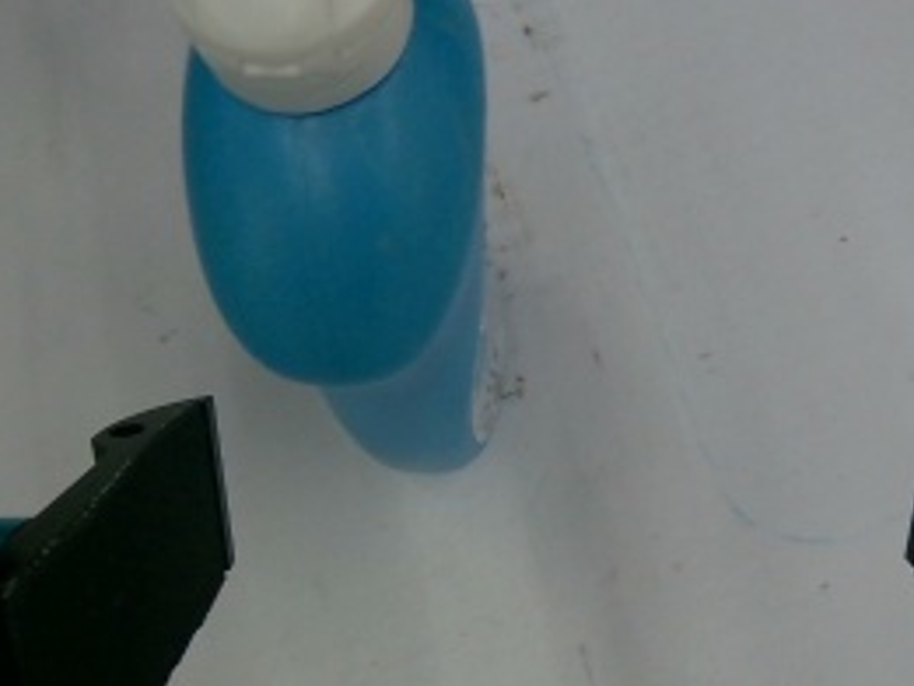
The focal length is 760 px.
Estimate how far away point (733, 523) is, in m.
0.261
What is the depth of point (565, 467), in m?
0.268
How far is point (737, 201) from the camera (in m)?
0.287
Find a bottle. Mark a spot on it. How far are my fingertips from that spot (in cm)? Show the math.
Where the fingertips would meet: at (545, 439), depth ≈ 11.2 cm
Bottle: at (334, 92), depth ≈ 10.7 cm
Forward = object depth - fingertip depth = 10.7 - 11.2 = -0.5 cm
Right of the fingertips ≈ -3.0 cm
Down from the fingertips ≈ -4.9 cm
Straight-line distance = sqrt(forward^2 + right^2 + down^2) = sqrt((-0.5)^2 + (-3.0)^2 + (-4.9)^2) = 5.8 cm
